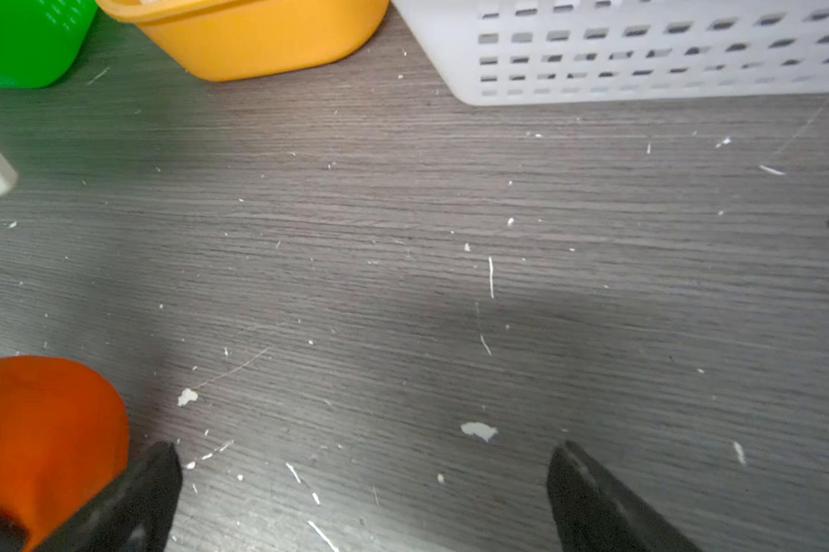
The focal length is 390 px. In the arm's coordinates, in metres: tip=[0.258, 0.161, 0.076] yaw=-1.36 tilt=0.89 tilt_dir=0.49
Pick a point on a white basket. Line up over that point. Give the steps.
White basket: pixel (716, 20)
Going straight down, the gripper lands at: (423, 439)
Offset right in the picture ≈ 0.099 m
Offset up in the picture ≈ 0.105 m
Picture right, in the arm's axes = (cos(yaw), sin(yaw)) = (cos(-1.36), sin(-1.36)) = (0.209, -0.978)
Picture up, in the arm's axes = (-sin(yaw), cos(yaw)) = (0.978, 0.209)
Move = offset right · picture right + offset up · picture up = 0.099 · (0.209, -0.978) + 0.105 · (0.978, 0.209) = (0.123, -0.075) m
Goal = tip + move = (0.258, 0.161) + (0.123, -0.075) = (0.381, 0.086) m
Distance to move = √(0.123² + (-0.075)²) = 0.144 m
Lined up to begin with (within 0.02 m)? 0.144 ≥ 0.02, so no
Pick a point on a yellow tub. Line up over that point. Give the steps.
Yellow tub: pixel (284, 20)
Going straight down, the gripper lands at: (423, 439)
Offset right in the picture ≈ -0.050 m
Offset up in the picture ≈ 0.173 m
Picture right, in the arm's axes = (cos(yaw), sin(yaw)) = (cos(-1.36), sin(-1.36)) = (0.209, -0.978)
Picture up, in the arm's axes = (-sin(yaw), cos(yaw)) = (0.978, 0.209)
Move = offset right · picture right + offset up · picture up = -0.050 · (0.209, -0.978) + 0.173 · (0.978, 0.209) = (0.159, 0.085) m
Goal = tip + move = (0.258, 0.161) + (0.159, 0.085) = (0.417, 0.246) m
Distance to move = √(0.159² + 0.085²) = 0.180 m
Lined up to begin with (within 0.02 m)? 0.180 ≥ 0.02, so no
